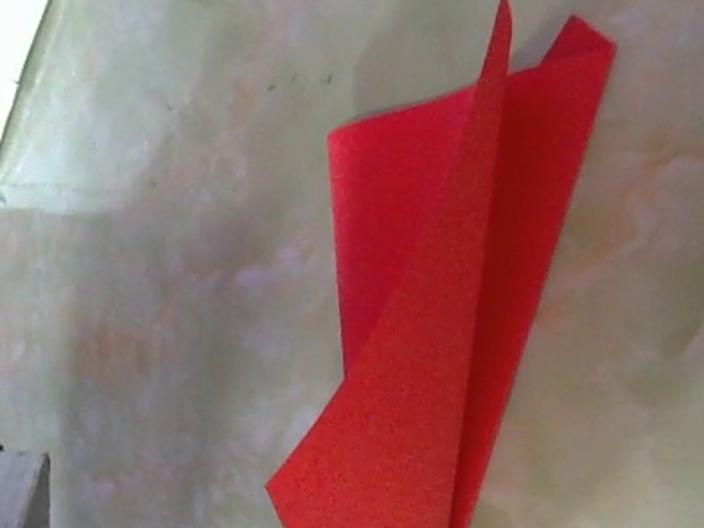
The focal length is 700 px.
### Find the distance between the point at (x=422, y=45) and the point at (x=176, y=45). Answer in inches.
4.8 in.

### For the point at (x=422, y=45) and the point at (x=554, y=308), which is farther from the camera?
The point at (x=422, y=45).

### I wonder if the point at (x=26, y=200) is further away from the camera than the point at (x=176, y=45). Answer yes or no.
Yes.

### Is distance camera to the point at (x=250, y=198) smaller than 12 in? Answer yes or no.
Yes.

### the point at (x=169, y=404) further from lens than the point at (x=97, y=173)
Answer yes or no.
No.

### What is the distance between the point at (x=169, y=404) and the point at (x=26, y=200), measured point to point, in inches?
6.9 in.

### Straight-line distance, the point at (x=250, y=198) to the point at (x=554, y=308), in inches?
4.6 in.

